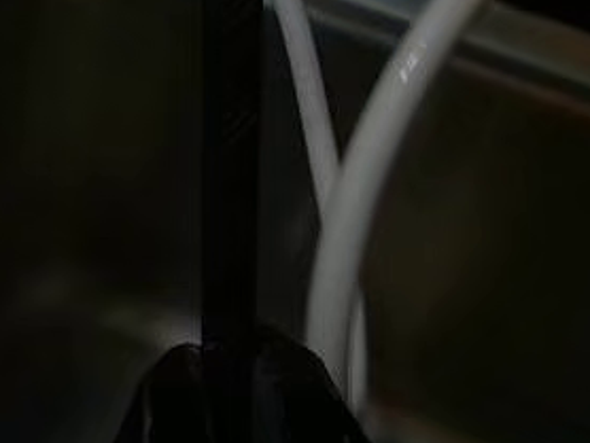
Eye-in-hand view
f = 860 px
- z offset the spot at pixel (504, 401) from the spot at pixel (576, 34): 5.3 centimeters.
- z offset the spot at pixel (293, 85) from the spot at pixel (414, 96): 10.6 centimeters.
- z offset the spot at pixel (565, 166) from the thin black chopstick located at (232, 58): 23.6 centimeters.
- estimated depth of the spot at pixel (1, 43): 30.9 centimeters.
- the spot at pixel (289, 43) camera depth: 32.0 centimeters.
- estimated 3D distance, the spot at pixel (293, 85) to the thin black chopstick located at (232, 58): 23.9 centimeters.
